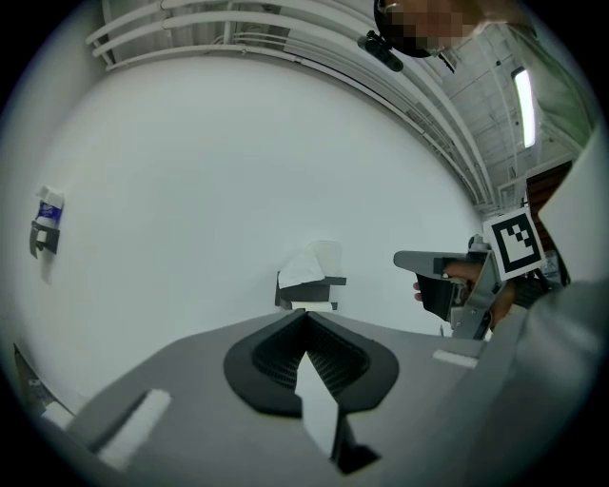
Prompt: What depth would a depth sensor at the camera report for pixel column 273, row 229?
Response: 40.7 centimetres.

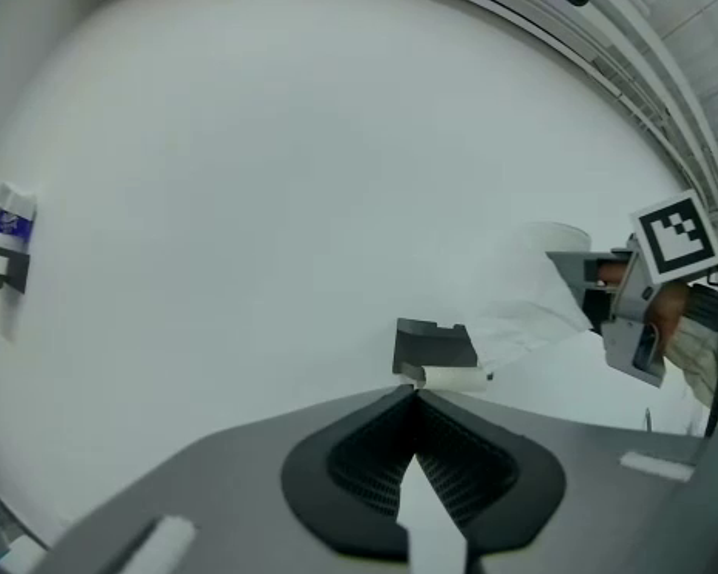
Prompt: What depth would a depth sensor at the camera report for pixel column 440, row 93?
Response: 49.2 centimetres.

